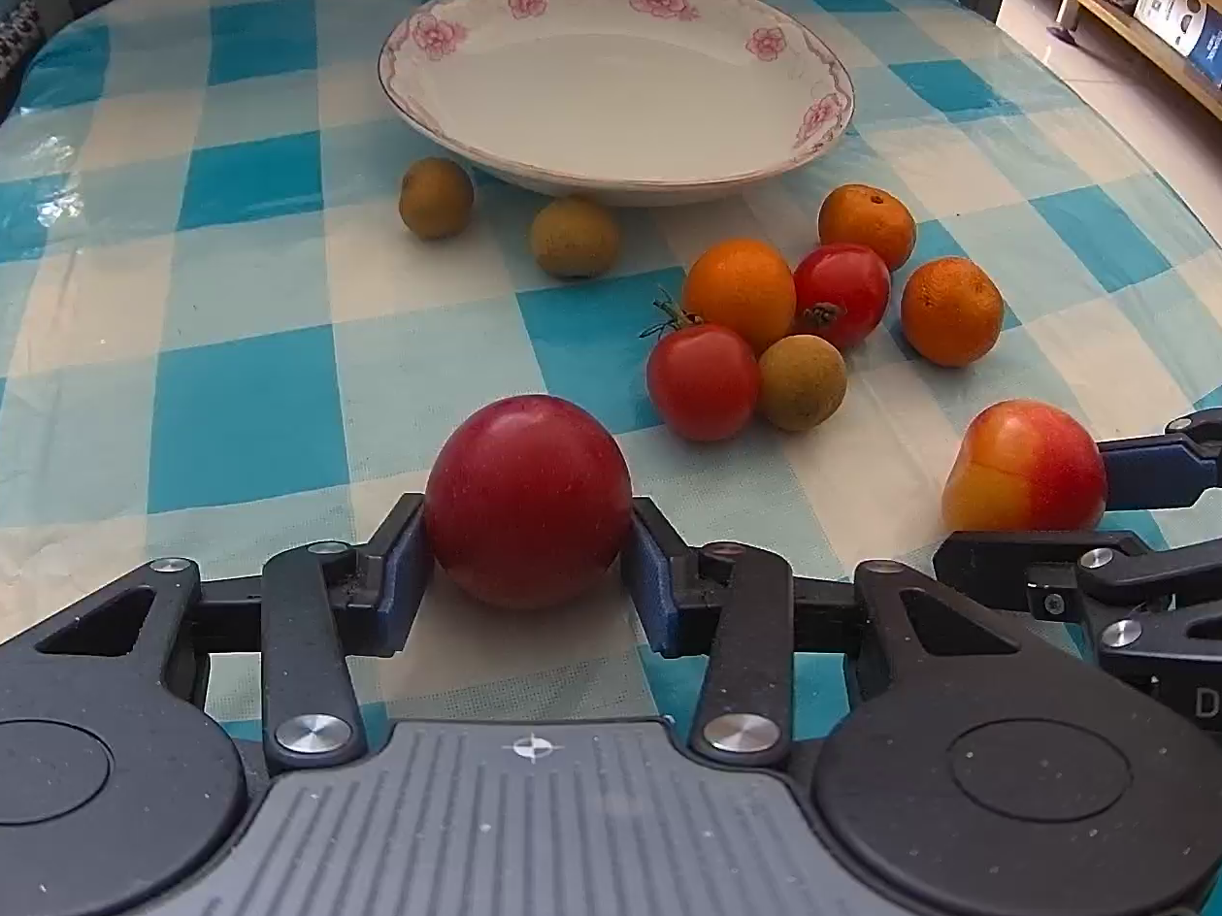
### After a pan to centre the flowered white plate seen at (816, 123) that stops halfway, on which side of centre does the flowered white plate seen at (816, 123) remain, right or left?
Right

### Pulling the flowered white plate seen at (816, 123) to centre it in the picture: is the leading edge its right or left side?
Left

